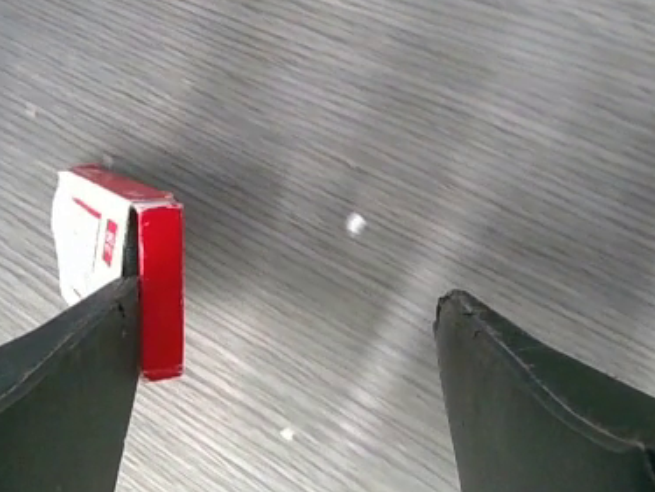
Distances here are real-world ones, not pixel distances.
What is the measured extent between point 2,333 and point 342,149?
0.462 feet

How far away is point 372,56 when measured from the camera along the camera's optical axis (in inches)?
6.42

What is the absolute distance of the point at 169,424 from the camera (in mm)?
205

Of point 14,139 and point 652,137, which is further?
point 14,139

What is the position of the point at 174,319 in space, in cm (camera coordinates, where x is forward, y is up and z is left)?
(15.5, -1.7, 3.5)

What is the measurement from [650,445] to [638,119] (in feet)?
0.308

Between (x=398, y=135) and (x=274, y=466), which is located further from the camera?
(x=274, y=466)

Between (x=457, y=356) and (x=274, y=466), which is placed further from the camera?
(x=274, y=466)

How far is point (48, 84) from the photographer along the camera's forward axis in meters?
0.206

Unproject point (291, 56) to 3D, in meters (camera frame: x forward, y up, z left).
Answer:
(0.172, 0.048, 0.009)

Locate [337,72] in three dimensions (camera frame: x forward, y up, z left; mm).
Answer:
(167, 43, -2)

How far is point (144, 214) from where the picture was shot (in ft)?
0.488

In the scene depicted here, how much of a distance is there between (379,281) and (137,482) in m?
0.106

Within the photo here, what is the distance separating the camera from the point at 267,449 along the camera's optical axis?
19.2 centimetres

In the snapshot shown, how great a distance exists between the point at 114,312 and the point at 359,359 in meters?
0.070

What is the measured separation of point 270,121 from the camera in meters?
0.177

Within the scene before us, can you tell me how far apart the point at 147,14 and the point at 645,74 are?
12.8 cm

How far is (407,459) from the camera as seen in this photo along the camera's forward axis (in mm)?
175

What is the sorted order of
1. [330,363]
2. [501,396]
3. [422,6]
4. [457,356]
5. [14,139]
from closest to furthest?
1. [501,396]
2. [457,356]
3. [422,6]
4. [330,363]
5. [14,139]

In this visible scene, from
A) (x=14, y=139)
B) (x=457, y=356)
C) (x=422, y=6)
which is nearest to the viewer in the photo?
(x=457, y=356)

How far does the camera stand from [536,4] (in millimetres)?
147

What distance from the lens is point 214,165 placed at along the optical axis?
18.6 cm

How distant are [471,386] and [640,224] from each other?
54 millimetres
